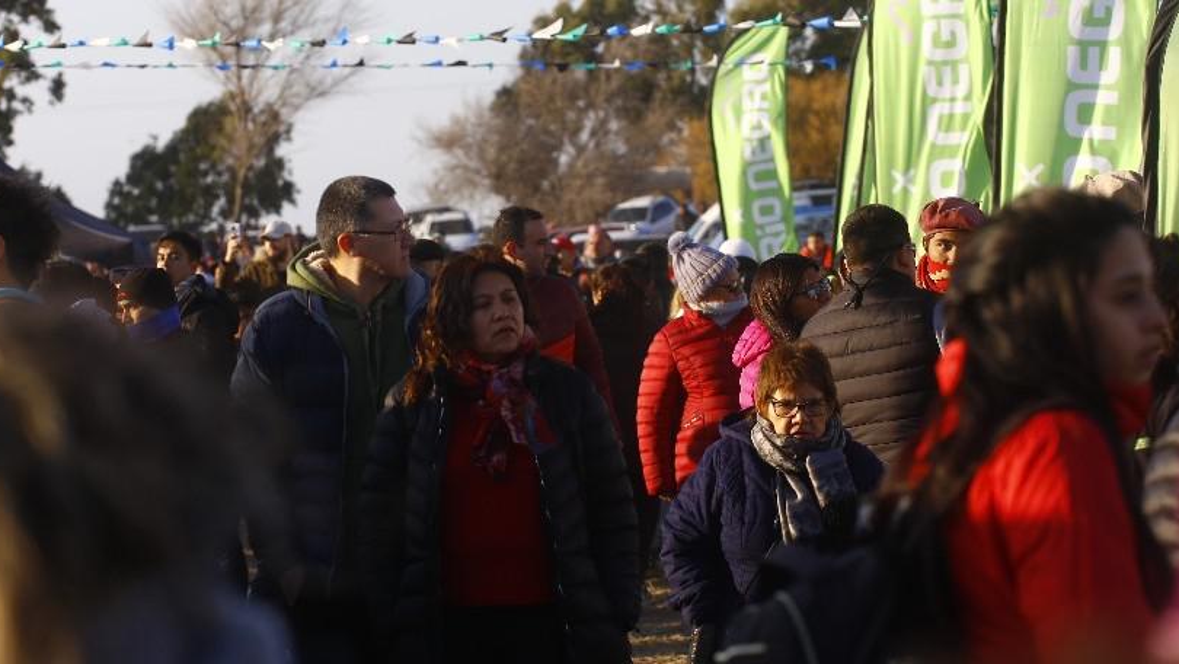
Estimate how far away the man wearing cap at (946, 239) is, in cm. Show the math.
Edges: (965, 198), (918, 285)
True span ≈ 36.6 cm
Apparent span = √((965 − 918)² + (285 − 198)²) = 99 px
Focal length ≈ 3180 px
Distance = focal length × true span / apparent span = 3180 × 36.6 / 99 = 1175.6 cm
